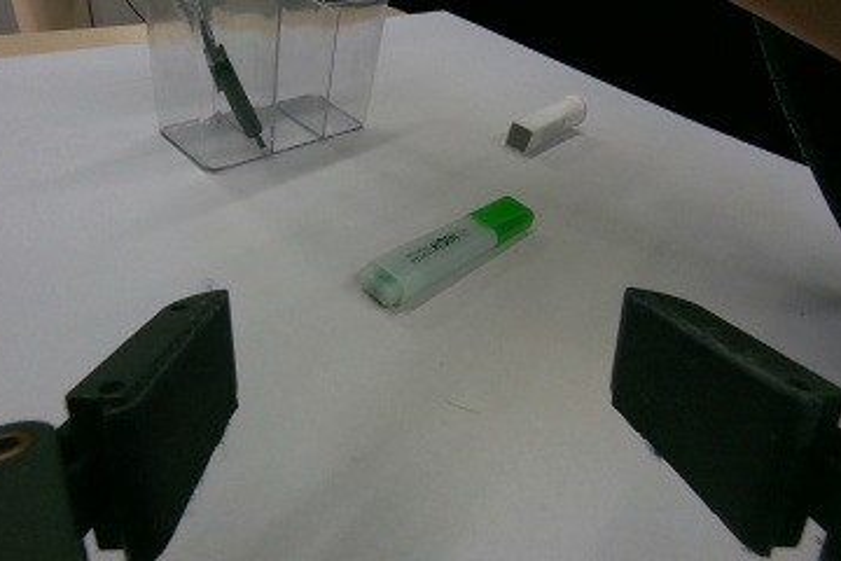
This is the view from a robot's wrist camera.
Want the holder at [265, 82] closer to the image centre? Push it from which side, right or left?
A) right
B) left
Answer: B
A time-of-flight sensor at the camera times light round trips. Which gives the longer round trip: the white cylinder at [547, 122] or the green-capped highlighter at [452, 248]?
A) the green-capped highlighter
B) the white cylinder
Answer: B
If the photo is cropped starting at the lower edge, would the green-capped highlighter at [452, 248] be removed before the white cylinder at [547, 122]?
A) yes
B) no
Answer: A
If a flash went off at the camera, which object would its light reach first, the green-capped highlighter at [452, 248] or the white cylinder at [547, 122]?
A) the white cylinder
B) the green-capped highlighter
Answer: B
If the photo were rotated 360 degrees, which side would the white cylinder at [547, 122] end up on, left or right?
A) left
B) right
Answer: B
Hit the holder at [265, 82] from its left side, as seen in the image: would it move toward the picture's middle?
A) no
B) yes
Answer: B
